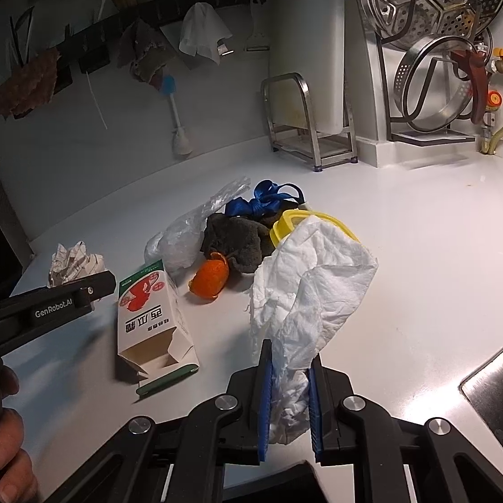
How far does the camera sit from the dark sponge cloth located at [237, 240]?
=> Approximately 0.228 m.
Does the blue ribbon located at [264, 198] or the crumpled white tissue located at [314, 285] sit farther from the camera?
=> The blue ribbon.
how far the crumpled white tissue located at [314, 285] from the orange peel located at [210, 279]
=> Somewhere around 0.127 m.
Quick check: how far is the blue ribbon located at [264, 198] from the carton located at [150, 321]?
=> About 0.151 m, straight-line.
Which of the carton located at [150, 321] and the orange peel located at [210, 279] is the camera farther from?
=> The orange peel sits farther back.
